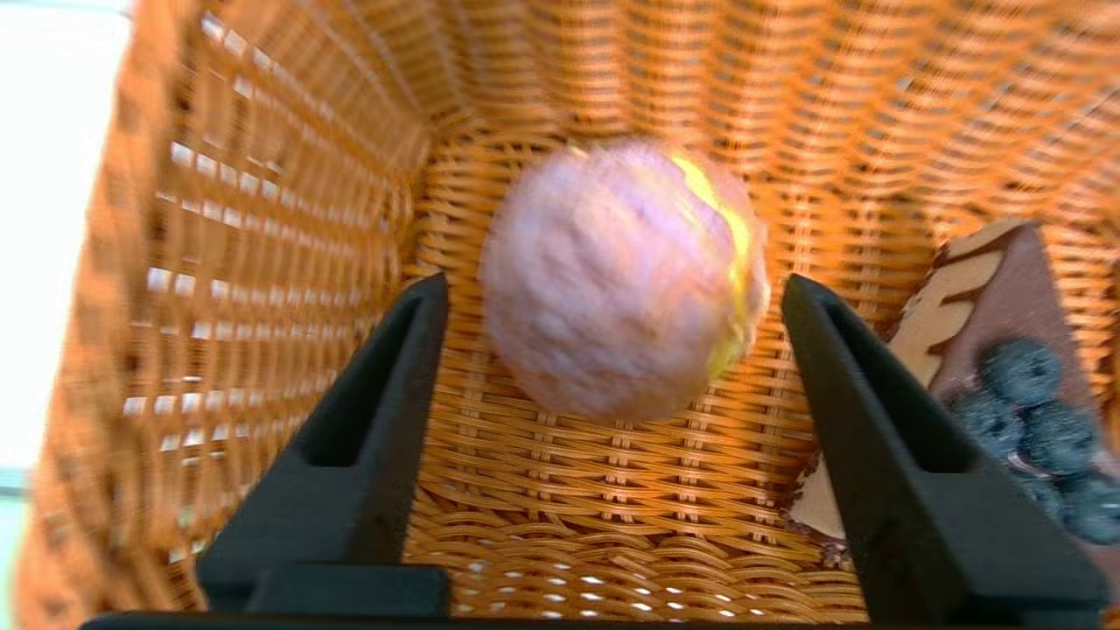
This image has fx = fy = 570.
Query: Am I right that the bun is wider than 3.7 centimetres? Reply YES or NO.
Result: YES
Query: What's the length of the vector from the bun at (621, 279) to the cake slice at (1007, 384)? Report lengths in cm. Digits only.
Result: 9.4
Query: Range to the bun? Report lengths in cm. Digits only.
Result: 12.5
